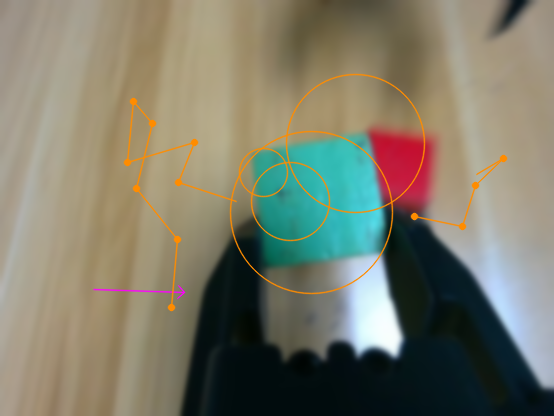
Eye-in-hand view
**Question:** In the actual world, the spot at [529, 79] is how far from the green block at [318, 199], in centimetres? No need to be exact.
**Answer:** Roughly 24 centimetres

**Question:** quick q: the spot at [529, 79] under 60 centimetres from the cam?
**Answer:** Yes

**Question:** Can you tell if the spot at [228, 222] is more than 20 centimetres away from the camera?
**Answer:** Yes

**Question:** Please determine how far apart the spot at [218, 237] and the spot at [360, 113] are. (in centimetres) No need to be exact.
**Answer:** Roughly 14 centimetres

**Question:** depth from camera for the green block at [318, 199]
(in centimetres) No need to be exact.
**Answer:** Roughly 12 centimetres

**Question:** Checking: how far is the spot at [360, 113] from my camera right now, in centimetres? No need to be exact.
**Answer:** Roughly 26 centimetres

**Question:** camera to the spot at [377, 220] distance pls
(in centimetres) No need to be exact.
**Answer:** Roughly 11 centimetres

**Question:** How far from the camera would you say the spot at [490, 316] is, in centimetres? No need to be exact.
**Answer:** Roughly 8 centimetres

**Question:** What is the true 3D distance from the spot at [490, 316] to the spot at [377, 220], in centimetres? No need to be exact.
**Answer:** Roughly 5 centimetres

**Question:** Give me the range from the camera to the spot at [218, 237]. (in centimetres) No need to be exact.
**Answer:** Roughly 24 centimetres

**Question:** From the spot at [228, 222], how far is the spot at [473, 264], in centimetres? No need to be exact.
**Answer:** Roughly 16 centimetres

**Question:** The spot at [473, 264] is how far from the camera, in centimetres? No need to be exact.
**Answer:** Roughly 21 centimetres

